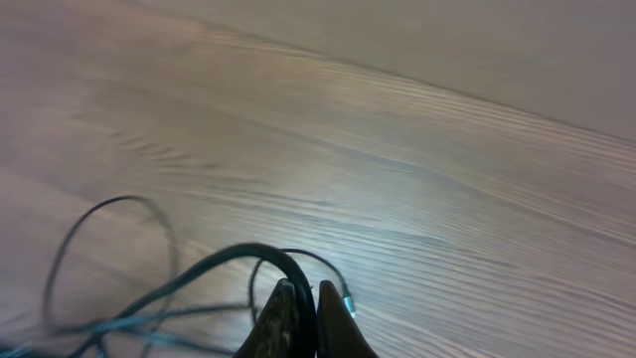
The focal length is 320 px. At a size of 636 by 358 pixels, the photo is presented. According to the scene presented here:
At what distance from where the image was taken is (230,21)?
1.907 feet

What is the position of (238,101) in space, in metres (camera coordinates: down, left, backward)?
(-0.127, 0.130, -0.543)

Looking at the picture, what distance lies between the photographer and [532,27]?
0.40 metres

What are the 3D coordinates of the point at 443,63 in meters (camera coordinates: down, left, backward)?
(-0.178, -0.201, -0.502)

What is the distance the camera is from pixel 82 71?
57.1 cm

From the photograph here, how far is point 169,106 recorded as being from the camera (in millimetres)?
542

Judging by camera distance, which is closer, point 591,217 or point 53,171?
point 591,217

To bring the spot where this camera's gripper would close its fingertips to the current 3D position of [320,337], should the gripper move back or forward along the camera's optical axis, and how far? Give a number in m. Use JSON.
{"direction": "back", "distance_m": 0.028}

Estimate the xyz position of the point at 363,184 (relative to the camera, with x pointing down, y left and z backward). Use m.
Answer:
(0.011, -0.072, -0.488)

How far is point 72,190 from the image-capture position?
49.1cm

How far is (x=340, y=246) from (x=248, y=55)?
14.65 inches

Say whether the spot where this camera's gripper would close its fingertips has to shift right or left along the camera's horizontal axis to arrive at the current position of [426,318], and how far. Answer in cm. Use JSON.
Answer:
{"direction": "right", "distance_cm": 14.7}

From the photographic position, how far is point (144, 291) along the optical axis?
438mm

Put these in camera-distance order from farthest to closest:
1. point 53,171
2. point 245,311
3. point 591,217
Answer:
1. point 53,171
2. point 591,217
3. point 245,311

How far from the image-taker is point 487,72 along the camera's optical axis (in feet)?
1.60

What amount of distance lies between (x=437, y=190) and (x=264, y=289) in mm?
289

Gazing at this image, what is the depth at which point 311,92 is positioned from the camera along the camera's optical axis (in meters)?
0.55

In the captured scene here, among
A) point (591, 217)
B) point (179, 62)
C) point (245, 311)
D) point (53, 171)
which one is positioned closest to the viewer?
point (245, 311)

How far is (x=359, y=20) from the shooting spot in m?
0.48

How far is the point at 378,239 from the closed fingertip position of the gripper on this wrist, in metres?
0.38

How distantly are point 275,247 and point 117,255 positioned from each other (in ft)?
0.74

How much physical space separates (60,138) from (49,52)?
0.631 feet

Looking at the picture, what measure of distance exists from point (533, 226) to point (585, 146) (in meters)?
0.17

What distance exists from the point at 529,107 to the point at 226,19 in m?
0.54

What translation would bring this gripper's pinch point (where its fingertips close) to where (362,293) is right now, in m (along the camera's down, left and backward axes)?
(0.122, -0.063, -0.338)

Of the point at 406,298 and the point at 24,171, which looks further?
the point at 24,171
